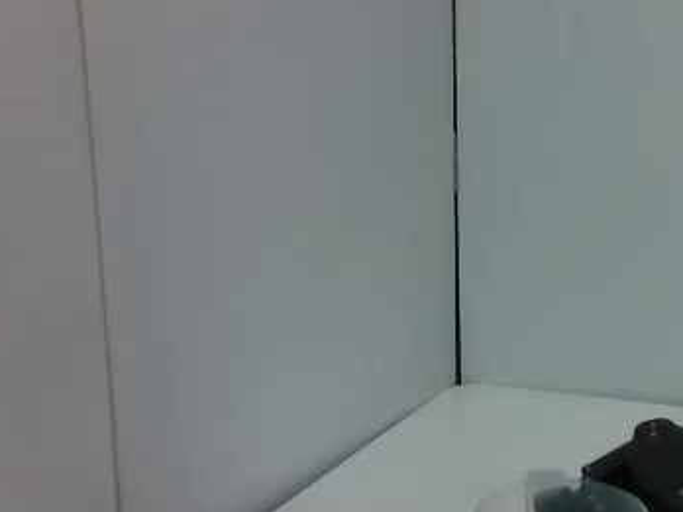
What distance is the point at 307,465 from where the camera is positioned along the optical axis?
2.532 feet

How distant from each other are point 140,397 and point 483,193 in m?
0.40

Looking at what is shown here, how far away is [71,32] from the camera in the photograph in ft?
1.84

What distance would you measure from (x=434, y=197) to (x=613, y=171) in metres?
0.14

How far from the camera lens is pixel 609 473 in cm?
54.9

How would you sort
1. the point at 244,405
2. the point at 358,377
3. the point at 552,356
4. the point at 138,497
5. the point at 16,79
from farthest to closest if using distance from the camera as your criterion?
the point at 552,356, the point at 358,377, the point at 244,405, the point at 138,497, the point at 16,79

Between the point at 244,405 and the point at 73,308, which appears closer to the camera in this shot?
the point at 73,308

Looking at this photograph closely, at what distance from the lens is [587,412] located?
2.902 ft

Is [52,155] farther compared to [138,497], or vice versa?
[138,497]

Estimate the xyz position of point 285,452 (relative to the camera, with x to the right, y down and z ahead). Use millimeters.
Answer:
(-35, 123, 749)

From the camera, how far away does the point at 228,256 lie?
2.230 feet

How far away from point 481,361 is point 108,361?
0.43 meters

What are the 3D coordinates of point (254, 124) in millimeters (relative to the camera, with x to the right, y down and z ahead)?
(-50, -76, 694)

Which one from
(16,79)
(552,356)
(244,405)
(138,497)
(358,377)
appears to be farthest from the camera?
(552,356)

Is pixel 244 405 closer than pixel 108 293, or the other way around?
pixel 108 293

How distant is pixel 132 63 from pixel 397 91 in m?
0.29

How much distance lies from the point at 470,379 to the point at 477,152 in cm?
18.8

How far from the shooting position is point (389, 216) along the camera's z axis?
0.85 metres

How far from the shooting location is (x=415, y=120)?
875 millimetres

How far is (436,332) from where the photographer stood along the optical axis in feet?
3.08

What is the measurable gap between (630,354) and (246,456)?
1.126ft

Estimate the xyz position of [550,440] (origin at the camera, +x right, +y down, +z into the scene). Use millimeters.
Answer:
(147, 130, 831)

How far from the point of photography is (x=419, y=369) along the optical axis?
2.998 ft
